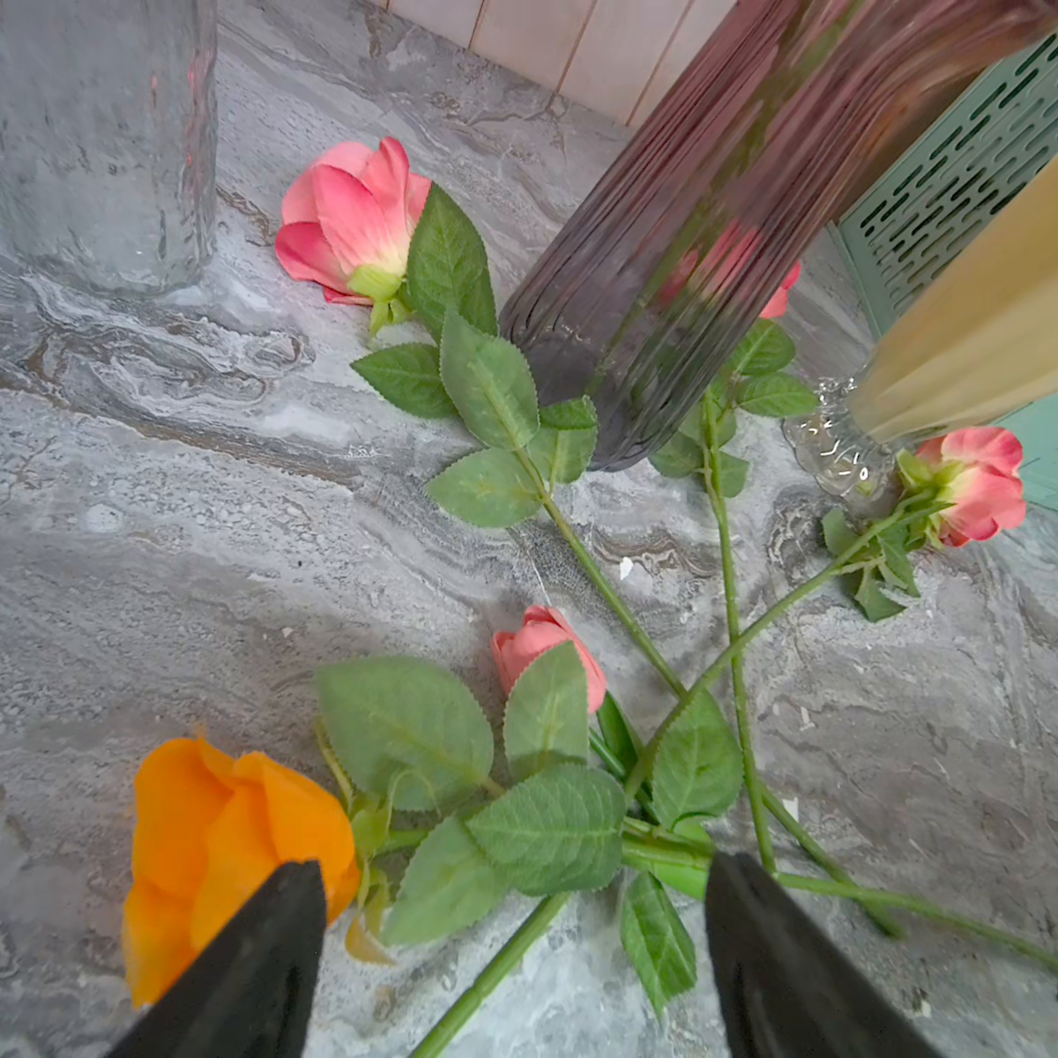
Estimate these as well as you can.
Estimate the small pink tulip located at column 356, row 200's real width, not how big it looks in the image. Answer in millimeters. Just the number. 55
